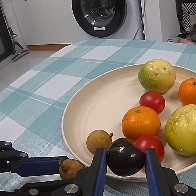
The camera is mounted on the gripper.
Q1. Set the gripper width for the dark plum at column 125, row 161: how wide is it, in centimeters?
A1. 2.5 cm

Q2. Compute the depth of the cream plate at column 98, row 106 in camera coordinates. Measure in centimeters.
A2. 25.6 cm

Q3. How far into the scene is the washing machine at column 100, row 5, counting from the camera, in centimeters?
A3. 135.0 cm

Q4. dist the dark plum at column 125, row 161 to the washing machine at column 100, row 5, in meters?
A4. 1.551 m

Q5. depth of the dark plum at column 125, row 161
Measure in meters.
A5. 0.113 m

